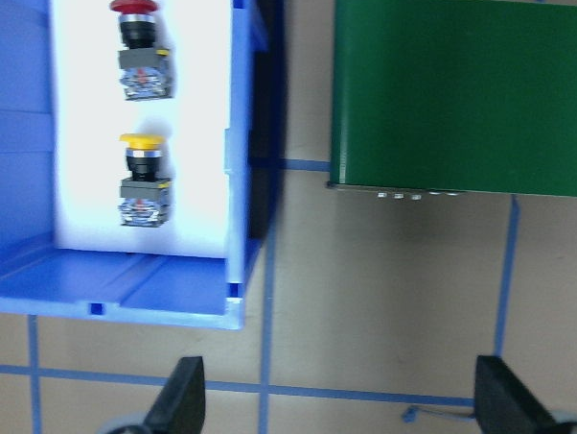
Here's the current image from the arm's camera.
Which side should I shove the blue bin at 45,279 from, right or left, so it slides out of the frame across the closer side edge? right
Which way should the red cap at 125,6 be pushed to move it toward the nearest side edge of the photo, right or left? left
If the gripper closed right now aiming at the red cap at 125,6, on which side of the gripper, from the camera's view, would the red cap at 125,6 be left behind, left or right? left
